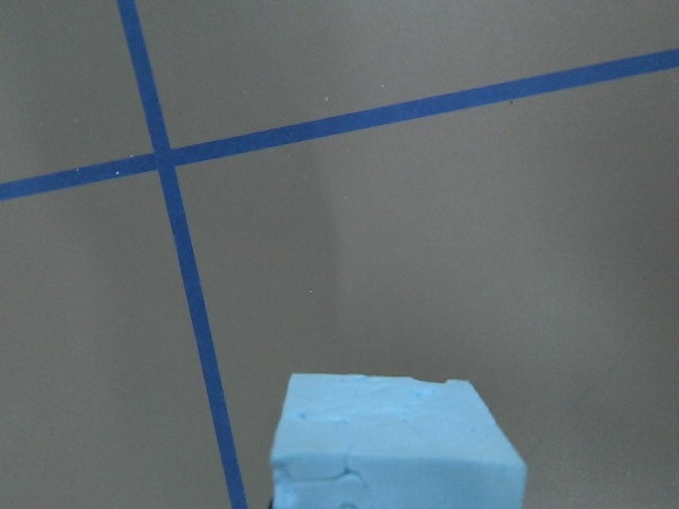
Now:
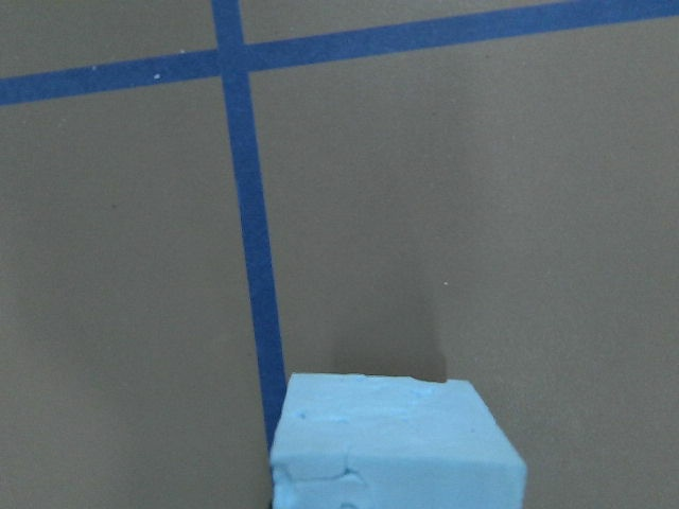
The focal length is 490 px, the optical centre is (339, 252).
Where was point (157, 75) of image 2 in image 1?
[117, 172]
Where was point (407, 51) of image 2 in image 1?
[276, 146]
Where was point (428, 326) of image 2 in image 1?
[304, 321]
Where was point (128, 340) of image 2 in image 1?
[114, 343]
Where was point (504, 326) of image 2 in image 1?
[352, 318]
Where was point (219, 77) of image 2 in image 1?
[156, 171]
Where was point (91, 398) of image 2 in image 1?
[94, 380]
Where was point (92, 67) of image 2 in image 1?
[74, 169]
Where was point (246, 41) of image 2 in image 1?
[172, 147]
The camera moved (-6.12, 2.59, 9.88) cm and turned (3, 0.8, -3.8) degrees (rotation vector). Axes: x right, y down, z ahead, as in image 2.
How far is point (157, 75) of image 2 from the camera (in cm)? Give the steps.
Match in image 1: (117, 172)
Lens distortion: small
With the camera's turn undone = (117, 172) rotated by (-3, -0.8, 3.8) degrees = (115, 183)
Shift in y = 183 - 75 = 108 px
Pixels from centre = 183 - 252 = -69 px
Depth = (focal length * move down - pixels from centre * move ahead) / shift = (490 * 2.59 - (-69) * 9.88) / 108 = (1269.1 - (-681.72)) / 108 = 1950.82 / 108 = 18.1 cm
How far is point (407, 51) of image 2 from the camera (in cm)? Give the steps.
Match in image 1: (276, 146)
Lens distortion: small
With the camera's turn undone = (276, 146) rotated by (-3, -0.8, 3.8) degrees = (276, 168)
Shift in x = 276 - 407 = -131 px
Pixels from centre = 276 - 339 = -63 px
Depth = (focal length * move right - pixels from centre * move ahead) / shift = (490 * (-6.12) - (-63) * 9.88) / (-131) = (-2998.8 - (-622.44)) / (-131) = -2376.36 / (-131) = 18.1 cm
